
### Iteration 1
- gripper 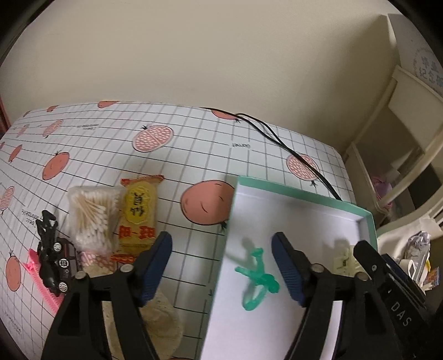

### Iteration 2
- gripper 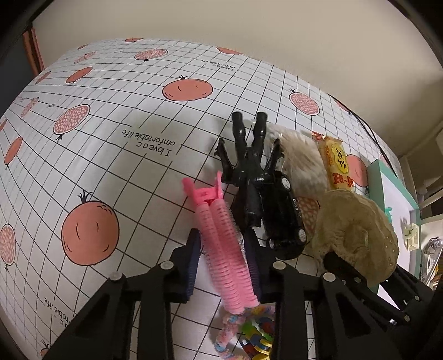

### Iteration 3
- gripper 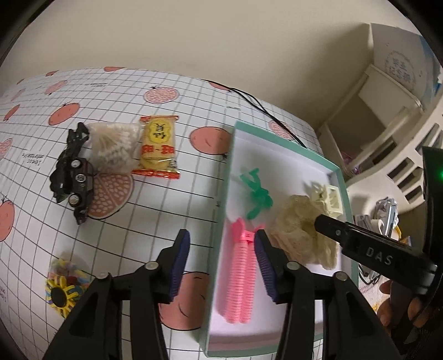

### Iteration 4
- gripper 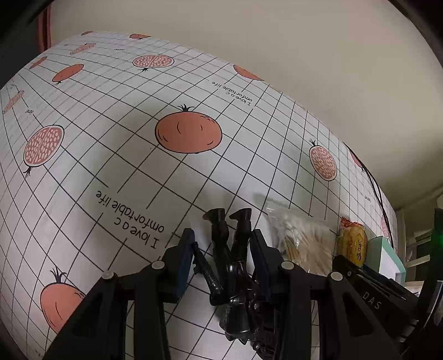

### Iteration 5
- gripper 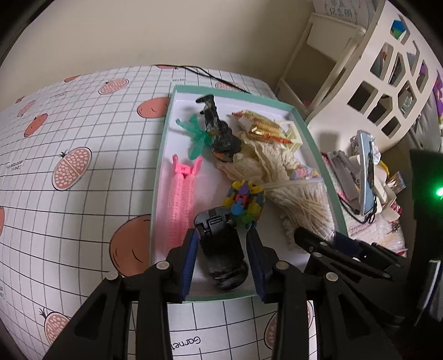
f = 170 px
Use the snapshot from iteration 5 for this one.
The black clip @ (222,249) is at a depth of 134 millimeters.
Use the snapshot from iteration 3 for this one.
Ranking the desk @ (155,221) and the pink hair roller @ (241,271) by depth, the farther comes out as the desk.
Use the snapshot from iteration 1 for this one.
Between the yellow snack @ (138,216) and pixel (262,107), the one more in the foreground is the yellow snack @ (138,216).
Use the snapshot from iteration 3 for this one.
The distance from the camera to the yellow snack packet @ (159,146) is 185 millimeters.
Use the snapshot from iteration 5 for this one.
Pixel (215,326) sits 124 millimeters from the camera.
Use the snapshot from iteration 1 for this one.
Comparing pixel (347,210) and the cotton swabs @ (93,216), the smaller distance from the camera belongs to the cotton swabs @ (93,216).
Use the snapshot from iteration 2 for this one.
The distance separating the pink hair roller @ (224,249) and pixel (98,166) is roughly 148 millimeters.
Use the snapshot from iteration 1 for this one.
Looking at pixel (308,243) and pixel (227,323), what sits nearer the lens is pixel (227,323).
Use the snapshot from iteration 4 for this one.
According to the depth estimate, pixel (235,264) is 110 millimeters from the camera.
